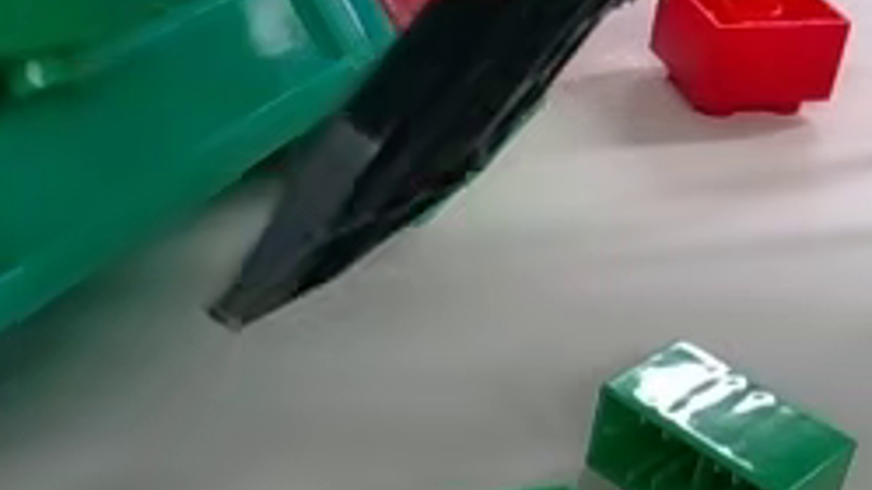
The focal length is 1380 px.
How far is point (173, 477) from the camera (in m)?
0.204
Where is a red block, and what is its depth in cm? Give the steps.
Position in the image: (747, 33)
Edge pixels: (653, 43), (845, 43)
Size in the image = 845 - 653 = 192 px
Actual size ~ 4.2 cm
Depth = focal length * actual size / size in the image = 1380 * 4.2 / 192 = 30.2 cm
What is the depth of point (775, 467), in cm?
18.8
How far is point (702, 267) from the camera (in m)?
0.257
